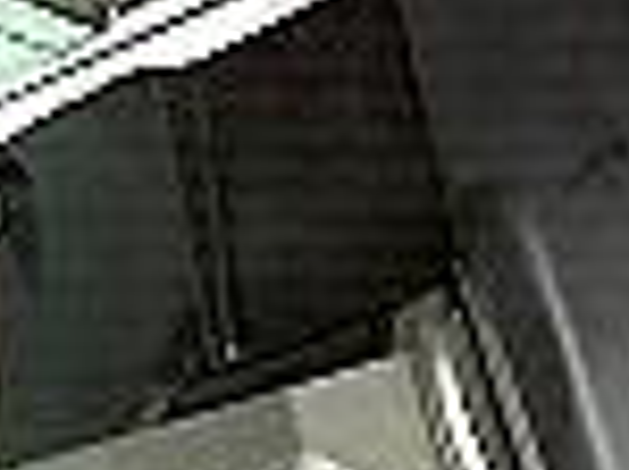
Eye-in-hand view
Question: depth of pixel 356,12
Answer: 50.6 cm

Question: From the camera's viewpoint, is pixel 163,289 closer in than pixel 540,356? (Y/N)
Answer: N

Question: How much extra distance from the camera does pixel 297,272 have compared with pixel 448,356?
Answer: 13.5 cm

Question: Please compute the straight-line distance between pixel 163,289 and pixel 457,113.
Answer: 23.9 cm

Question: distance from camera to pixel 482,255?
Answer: 43.4 cm

